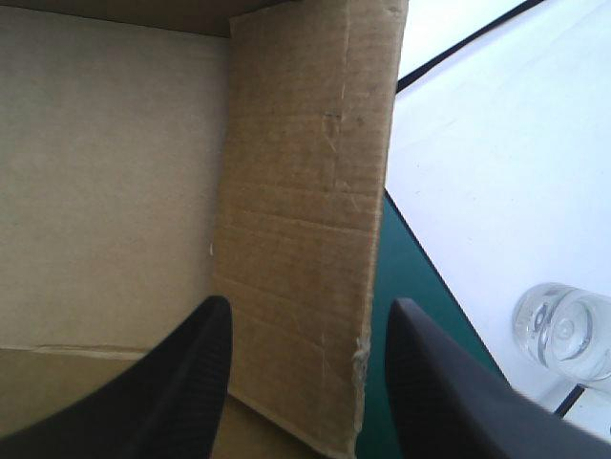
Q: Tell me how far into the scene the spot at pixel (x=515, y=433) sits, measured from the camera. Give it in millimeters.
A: Approx. 66 millimeters
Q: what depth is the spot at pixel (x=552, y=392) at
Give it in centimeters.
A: Approx. 31.0 centimeters
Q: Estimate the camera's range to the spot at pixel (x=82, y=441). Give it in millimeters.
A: Approx. 61 millimeters
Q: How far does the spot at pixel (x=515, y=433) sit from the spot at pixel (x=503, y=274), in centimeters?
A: Approx. 25.6 centimeters
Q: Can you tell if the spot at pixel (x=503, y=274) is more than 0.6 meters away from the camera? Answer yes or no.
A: No
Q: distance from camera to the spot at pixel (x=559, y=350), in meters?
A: Approx. 0.288 meters
